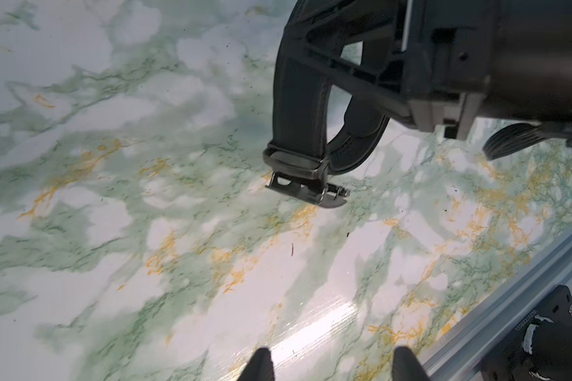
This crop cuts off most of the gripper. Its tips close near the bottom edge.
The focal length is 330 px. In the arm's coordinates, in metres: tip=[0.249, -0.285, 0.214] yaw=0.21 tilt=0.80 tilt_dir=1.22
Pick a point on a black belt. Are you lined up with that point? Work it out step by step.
Black belt: pixel (299, 154)
Where the gripper would land if lowered straight down: (210, 289)
Error right in the image ~ 0.028 m
Error up in the image ~ 0.083 m
Image right, in the arm's axes = (cos(yaw), sin(yaw)) = (cos(0.21), sin(0.21)) = (0.978, 0.208)
Image up, in the arm's axes = (-sin(yaw), cos(yaw)) = (-0.208, 0.978)
Move = error right * image right + error up * image up = 0.028 * (0.978, 0.208) + 0.083 * (-0.208, 0.978) = (0.010, 0.087) m
Goal = tip + move = (0.249, -0.285) + (0.010, 0.087) = (0.259, -0.198) m
Distance to move = sqrt(0.010**2 + 0.087**2) = 0.088 m
Lined up (within 0.02 m)? 0.088 >= 0.02, so no
